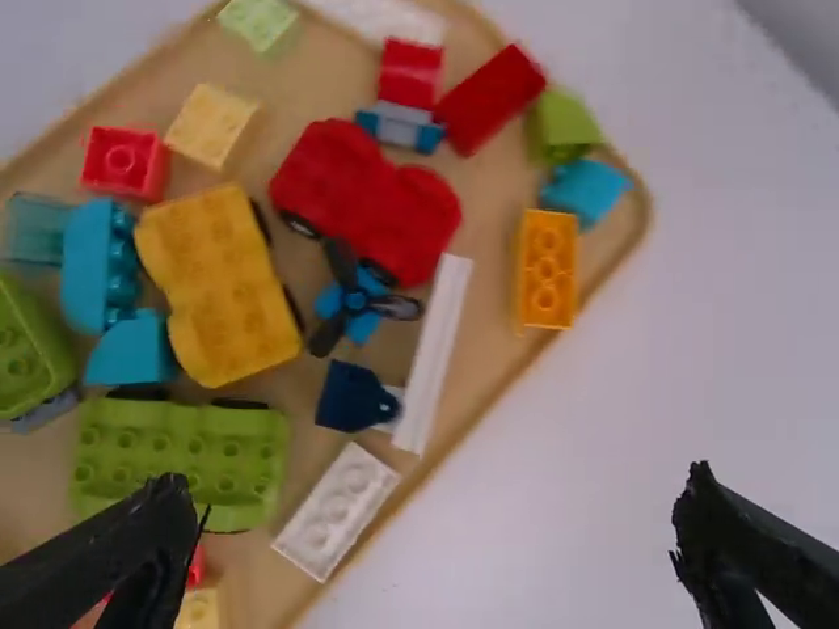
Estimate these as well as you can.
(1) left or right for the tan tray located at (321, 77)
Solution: left
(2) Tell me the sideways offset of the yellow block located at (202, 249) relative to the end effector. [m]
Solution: left by 0.113 m
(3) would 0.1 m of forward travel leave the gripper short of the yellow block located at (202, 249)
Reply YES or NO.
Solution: YES
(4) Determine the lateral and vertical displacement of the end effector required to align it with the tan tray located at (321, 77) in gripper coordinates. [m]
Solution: left by 0.066 m, then up by 0.068 m
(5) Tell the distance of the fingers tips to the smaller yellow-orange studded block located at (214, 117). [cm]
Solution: 26.4 cm
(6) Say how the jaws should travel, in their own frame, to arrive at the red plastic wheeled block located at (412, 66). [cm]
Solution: left by 1.1 cm, then up by 7.5 cm, then forward by 25.4 cm
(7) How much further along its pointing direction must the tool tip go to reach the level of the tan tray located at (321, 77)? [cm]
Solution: 27.0 cm
